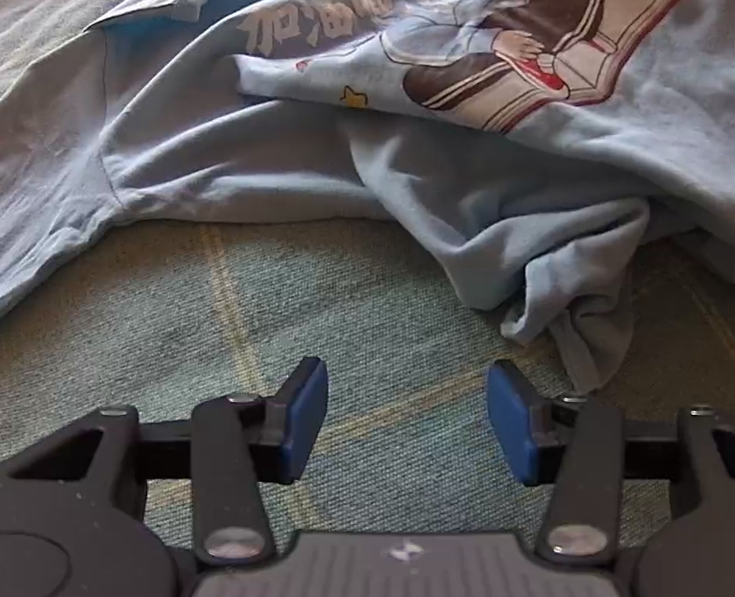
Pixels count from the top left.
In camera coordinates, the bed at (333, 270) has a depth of 0.210 m.
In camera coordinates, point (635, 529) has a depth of 0.157 m.
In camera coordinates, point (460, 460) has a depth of 0.173 m.
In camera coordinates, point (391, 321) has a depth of 0.199 m.
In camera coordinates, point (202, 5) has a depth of 0.269 m.
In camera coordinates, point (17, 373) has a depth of 0.198 m.
